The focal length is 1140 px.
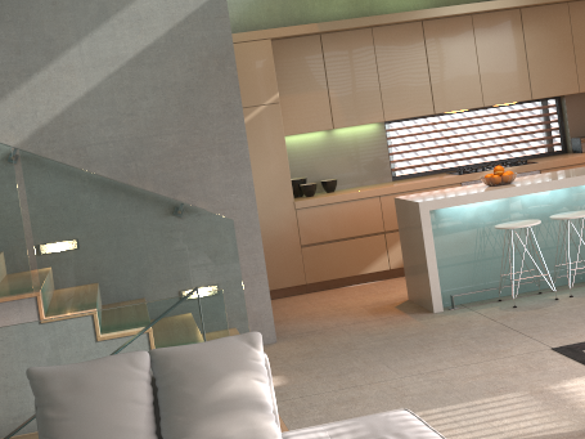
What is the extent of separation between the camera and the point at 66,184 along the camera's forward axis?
7.29 m

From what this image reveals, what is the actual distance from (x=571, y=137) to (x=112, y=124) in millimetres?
5501

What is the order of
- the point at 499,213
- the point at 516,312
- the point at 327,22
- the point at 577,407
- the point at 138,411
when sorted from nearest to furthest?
the point at 138,411 < the point at 577,407 < the point at 516,312 < the point at 499,213 < the point at 327,22

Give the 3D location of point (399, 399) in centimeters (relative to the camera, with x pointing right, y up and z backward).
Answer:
(63, -105, -669)

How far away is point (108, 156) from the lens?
8627 mm

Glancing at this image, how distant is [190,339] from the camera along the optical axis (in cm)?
534

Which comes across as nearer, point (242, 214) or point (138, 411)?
point (138, 411)

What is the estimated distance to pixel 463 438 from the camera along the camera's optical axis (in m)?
5.77

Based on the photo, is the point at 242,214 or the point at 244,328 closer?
the point at 244,328

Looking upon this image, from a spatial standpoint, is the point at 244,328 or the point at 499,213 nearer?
the point at 244,328

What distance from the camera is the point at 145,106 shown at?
8637mm

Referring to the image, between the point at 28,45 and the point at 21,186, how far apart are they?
3.41 feet

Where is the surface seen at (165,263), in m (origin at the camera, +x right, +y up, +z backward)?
(-0.82, -0.28, -7.42)

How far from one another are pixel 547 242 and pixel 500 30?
2.89 meters

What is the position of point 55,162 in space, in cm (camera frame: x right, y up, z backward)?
(-149, 36, -727)

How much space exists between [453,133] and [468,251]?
9.52 feet

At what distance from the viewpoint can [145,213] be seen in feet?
24.2

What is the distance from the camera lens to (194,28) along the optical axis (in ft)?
28.4

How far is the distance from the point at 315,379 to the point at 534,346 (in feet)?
4.76

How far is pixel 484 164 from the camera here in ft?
39.3

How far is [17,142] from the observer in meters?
8.51

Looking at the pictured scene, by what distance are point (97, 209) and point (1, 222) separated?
588 mm

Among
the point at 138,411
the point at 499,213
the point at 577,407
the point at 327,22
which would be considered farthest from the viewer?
the point at 327,22
